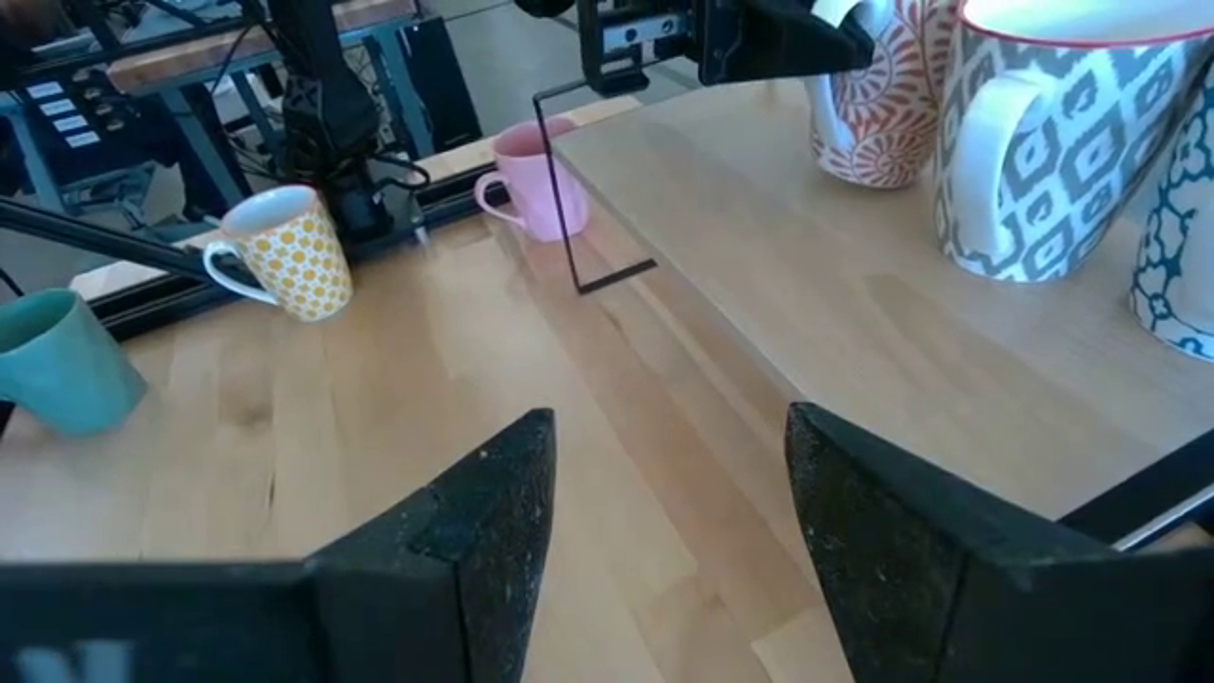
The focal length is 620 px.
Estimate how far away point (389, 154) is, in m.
0.67
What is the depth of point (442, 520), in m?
0.07
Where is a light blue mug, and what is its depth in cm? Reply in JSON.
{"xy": [69, 376], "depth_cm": 48.7}
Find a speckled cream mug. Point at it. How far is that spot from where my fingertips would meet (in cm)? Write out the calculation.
Where the fingertips would meet: pixel (665, 446), depth ≈ 10.9 cm
Speckled cream mug: pixel (279, 236), depth ≈ 52.9 cm
Forward = object depth - fingertip depth = 52.9 - 10.9 = 42.0 cm
Right of the fingertips ≈ -29.1 cm
Down from the fingertips ≈ -10.9 cm
Distance = sqrt(forward^2 + right^2 + down^2) = sqrt(42.0^2 + (-29.1)^2 + (-10.9)^2) = 52.2 cm
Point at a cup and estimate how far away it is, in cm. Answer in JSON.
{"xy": [520, 158], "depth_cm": 56.2}
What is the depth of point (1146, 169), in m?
0.24
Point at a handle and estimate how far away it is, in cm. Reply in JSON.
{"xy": [1013, 101], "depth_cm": 21.9}
